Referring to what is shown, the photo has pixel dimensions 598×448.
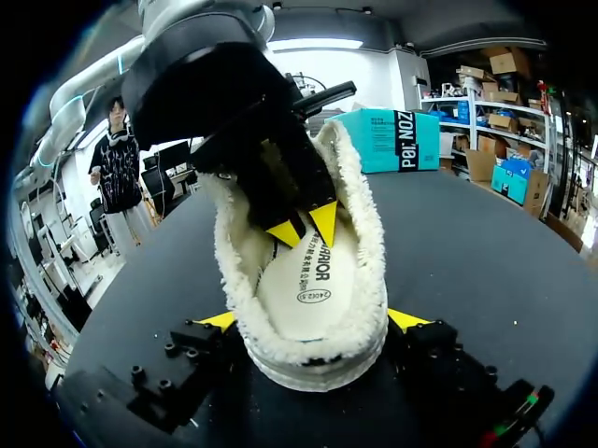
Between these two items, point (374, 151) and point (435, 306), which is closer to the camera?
point (435, 306)

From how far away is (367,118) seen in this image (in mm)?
337

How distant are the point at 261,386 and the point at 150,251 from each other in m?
0.269

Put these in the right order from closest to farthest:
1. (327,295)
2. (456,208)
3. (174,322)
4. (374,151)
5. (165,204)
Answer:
(327,295) < (174,322) < (456,208) < (374,151) < (165,204)

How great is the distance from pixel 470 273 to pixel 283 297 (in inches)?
5.71

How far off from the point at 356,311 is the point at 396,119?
43.0 cm

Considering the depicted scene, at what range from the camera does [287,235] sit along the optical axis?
0.467ft

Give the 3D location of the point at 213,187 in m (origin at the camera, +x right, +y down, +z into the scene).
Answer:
(-0.064, -0.033, 0.113)

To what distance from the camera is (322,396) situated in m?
0.071

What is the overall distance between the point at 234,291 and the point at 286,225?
7.2cm

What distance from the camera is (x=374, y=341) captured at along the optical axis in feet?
0.210

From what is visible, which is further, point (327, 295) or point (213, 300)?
point (213, 300)

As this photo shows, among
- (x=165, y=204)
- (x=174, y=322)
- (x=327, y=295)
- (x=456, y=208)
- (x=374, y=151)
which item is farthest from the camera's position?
(x=165, y=204)

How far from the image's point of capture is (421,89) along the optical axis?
2480 mm

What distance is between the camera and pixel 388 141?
1.204ft

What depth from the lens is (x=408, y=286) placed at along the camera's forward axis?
0.408 feet

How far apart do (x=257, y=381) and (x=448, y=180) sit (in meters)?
0.466

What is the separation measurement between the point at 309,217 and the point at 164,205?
2648 millimetres

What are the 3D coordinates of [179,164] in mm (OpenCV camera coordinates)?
(-2169, -1210, 2533)

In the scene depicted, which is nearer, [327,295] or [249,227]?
[327,295]

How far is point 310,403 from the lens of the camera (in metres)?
0.068

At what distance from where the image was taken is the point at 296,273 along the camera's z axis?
0.117 meters

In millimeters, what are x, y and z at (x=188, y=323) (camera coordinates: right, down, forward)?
(-56, 39, 70)
